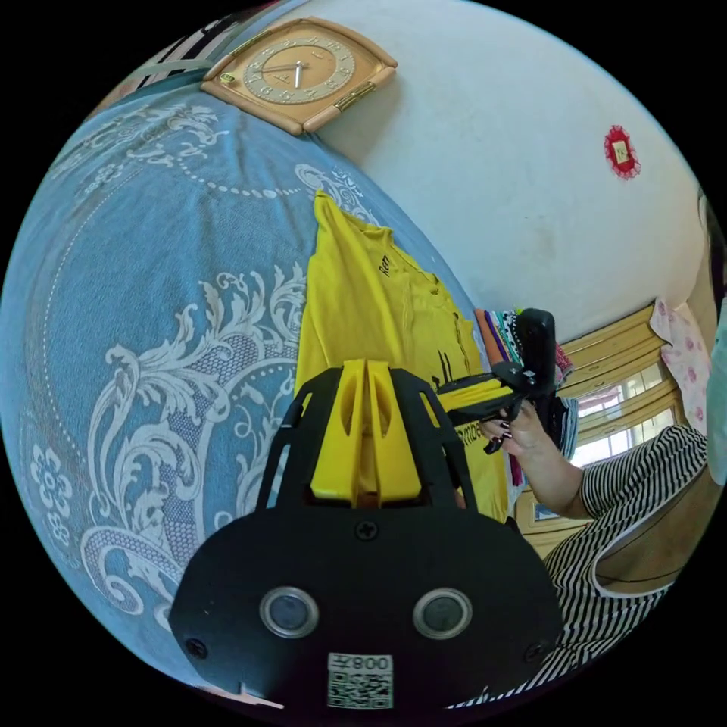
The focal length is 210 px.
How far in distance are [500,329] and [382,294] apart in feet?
3.83

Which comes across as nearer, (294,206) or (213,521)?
(213,521)

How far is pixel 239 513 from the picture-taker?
151 mm

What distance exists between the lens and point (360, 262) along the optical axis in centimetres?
41.2

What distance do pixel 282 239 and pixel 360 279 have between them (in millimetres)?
164

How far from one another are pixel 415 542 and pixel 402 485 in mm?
21

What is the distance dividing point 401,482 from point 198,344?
0.22 m

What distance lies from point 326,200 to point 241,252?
0.28 meters

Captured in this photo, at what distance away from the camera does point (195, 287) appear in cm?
18.2

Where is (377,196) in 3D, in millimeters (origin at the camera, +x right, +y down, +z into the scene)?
(44, -715, 709)

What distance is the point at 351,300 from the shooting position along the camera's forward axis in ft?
1.16

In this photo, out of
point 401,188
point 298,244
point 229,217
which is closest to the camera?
point 229,217

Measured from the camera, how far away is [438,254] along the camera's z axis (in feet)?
3.40

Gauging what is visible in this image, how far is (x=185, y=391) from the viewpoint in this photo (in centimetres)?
15.4

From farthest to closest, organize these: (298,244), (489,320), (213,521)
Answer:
(489,320) → (298,244) → (213,521)

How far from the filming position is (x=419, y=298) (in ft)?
1.94

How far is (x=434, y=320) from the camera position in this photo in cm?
63.8

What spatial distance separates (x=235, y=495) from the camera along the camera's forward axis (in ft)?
0.52

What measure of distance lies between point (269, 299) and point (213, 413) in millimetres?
160

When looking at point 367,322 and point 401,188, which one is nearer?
point 367,322

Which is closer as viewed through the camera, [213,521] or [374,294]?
[213,521]

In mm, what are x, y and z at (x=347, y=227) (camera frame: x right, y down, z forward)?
(-41, -311, 406)

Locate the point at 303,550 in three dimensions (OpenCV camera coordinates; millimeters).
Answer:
(-16, 47, 41)
